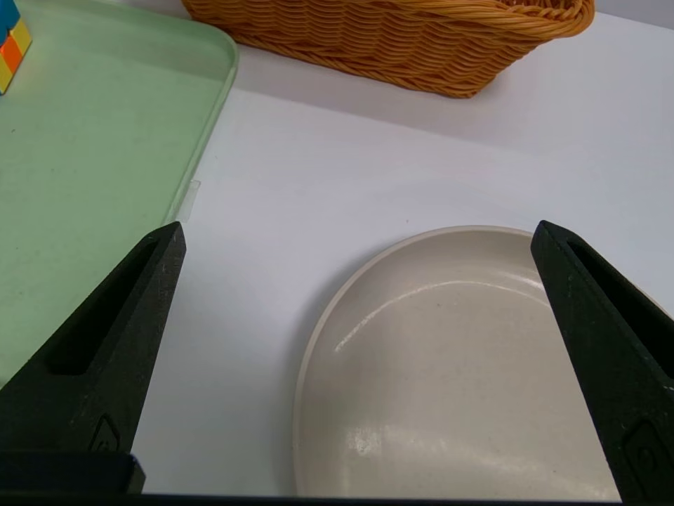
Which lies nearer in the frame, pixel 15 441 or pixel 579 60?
pixel 15 441

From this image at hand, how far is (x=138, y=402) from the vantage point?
3.57 inches

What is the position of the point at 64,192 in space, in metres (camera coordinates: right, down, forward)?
(-0.156, -0.035, 0.255)

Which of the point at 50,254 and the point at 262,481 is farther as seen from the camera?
the point at 50,254

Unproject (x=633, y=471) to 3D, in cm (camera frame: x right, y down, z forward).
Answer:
(5.3, 3.9, 8.2)

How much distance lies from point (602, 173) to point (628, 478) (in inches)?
12.24

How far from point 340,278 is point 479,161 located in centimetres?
14.3

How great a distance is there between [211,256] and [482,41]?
212 millimetres

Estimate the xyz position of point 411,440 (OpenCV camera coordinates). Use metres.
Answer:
(0.034, 0.087, 0.212)

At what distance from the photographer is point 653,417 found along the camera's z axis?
0.078 m

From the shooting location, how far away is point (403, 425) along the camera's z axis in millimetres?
214

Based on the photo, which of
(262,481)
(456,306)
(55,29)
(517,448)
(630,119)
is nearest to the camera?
(262,481)

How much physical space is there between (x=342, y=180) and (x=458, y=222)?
0.078m

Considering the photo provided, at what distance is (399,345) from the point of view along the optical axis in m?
0.234

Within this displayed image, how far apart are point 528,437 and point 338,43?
274 millimetres

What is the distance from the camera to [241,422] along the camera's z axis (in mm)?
209

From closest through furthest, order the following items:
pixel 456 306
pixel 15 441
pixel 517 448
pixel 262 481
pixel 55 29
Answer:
pixel 15 441, pixel 262 481, pixel 517 448, pixel 456 306, pixel 55 29

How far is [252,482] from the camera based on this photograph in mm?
197

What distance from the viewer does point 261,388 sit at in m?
0.219

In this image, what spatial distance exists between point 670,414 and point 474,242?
0.184 metres

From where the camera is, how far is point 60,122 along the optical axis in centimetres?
28.0

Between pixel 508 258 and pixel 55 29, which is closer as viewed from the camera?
pixel 508 258

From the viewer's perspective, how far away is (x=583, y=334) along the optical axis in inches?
3.99
